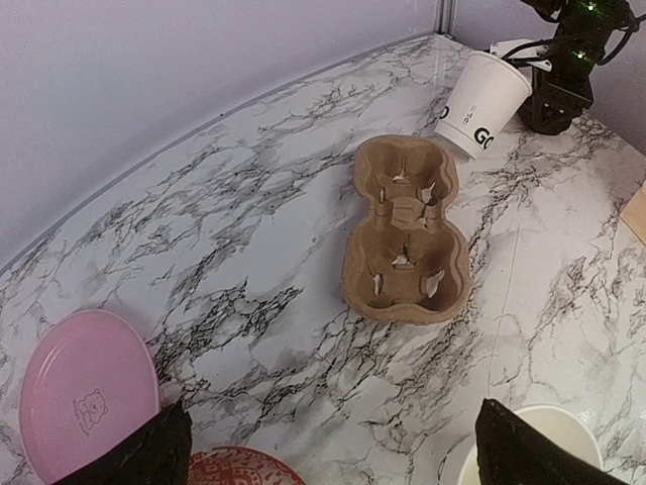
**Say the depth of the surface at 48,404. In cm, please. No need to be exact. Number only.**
25

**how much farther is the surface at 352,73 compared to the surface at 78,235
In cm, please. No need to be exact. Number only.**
14

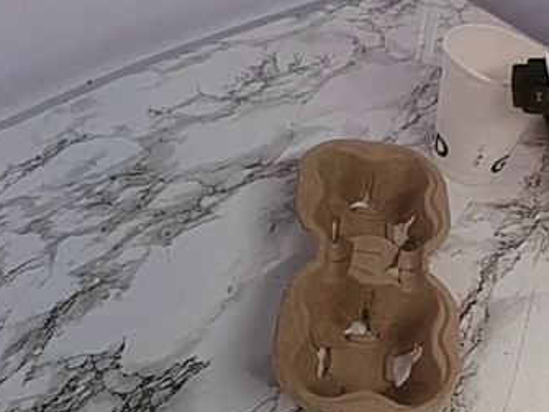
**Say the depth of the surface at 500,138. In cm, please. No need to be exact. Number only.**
39

